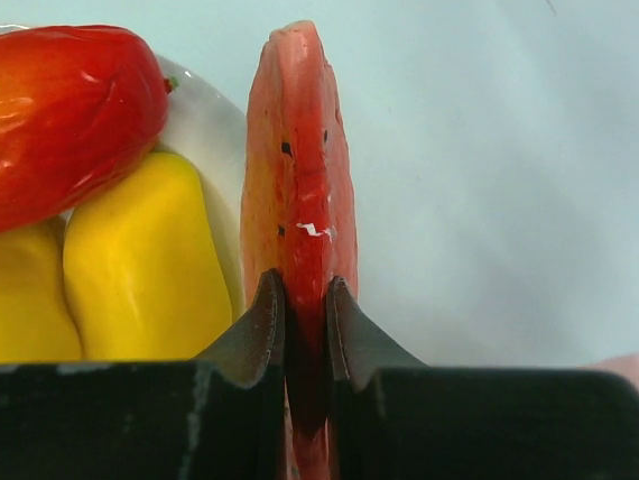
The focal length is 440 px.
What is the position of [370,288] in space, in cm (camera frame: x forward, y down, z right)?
(29.1, 3.2, 3.4)

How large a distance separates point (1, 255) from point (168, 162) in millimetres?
69

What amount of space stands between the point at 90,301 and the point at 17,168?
57 mm

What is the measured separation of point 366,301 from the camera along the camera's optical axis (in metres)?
0.290

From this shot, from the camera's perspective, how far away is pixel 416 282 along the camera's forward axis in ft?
1.018

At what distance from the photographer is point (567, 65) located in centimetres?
37.0

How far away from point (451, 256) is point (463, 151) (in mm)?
77

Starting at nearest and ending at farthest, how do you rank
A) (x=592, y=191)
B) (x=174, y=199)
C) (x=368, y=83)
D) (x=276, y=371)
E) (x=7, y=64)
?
1. (x=276, y=371)
2. (x=7, y=64)
3. (x=174, y=199)
4. (x=368, y=83)
5. (x=592, y=191)

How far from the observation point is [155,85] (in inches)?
6.14

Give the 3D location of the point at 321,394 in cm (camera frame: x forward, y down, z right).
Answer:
(11.3, 4.0, 0.0)

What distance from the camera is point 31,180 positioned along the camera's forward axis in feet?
0.439

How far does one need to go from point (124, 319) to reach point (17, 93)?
0.277ft

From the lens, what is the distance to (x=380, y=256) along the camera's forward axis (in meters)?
0.292

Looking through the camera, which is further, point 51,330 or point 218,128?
point 218,128

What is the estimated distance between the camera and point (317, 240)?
0.111 m

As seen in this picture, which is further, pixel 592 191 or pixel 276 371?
pixel 592 191

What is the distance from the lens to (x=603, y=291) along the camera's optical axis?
431 mm

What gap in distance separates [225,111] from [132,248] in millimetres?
80

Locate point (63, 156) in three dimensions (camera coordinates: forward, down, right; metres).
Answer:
(0.137, -0.027, -0.082)

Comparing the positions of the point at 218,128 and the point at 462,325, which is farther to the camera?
the point at 462,325

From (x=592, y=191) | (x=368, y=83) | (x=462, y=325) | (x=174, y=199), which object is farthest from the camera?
(x=592, y=191)

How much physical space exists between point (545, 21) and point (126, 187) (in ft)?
1.158

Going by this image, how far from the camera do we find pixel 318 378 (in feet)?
0.371
